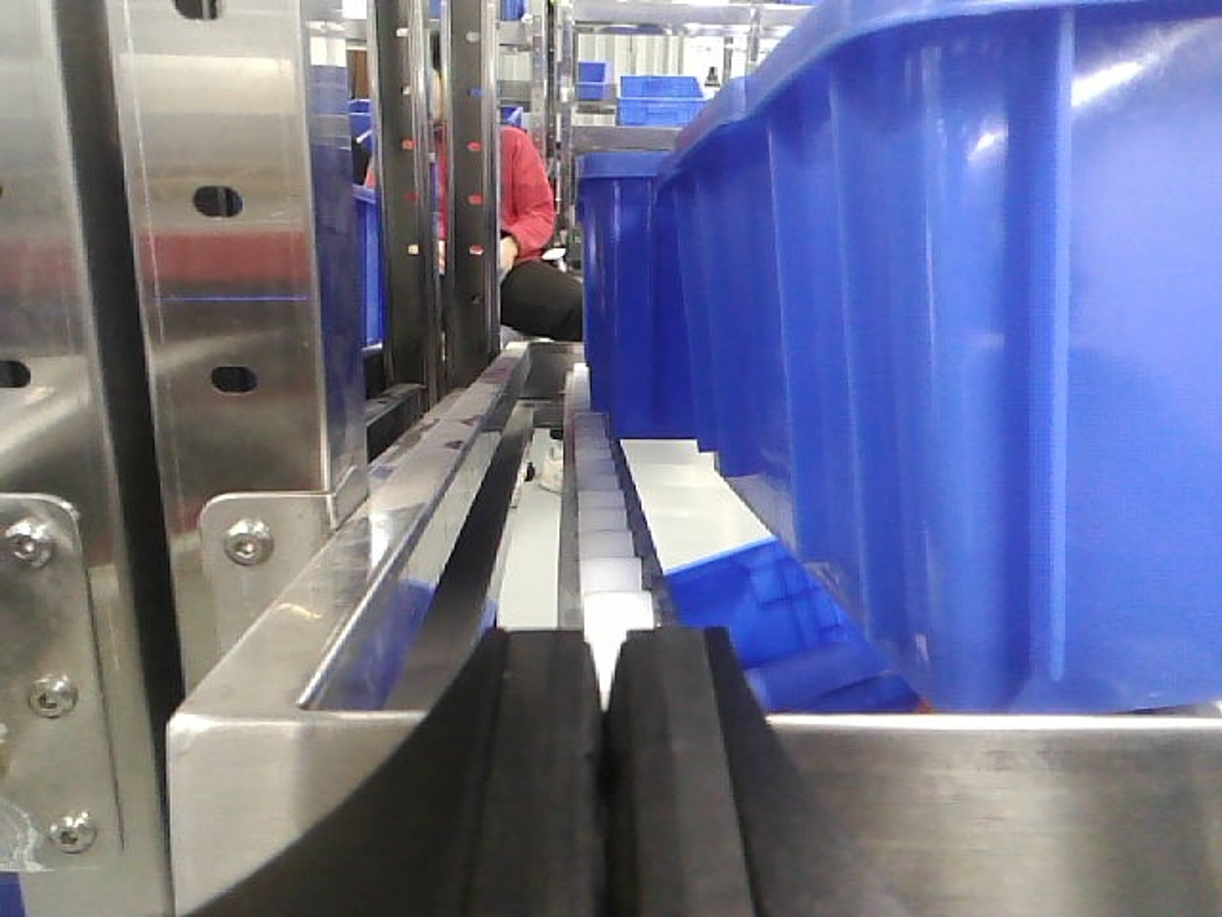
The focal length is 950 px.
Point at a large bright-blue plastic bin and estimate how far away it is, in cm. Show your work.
Position in the image: (634, 297)
Edges: (621, 153), (643, 437)
Apparent span = sqrt((643 - 621)^2 + (437 - 153)^2) = 285 px
True span ≈ 17.4 cm
Depth = focal length * true span / apparent span = 950 * 17.4 / 285 = 58.0 cm
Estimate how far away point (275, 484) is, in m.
0.278
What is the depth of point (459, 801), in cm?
7.7
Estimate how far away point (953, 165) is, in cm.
19.7
